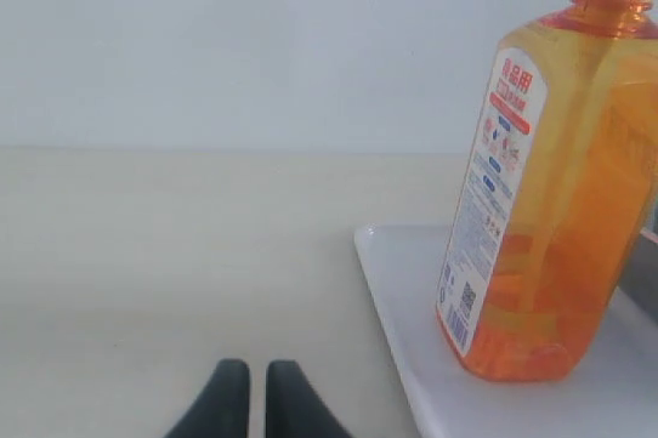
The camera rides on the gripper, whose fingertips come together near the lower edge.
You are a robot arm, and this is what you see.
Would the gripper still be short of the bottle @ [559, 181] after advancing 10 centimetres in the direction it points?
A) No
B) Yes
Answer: B)
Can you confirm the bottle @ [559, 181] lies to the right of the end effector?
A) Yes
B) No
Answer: A)
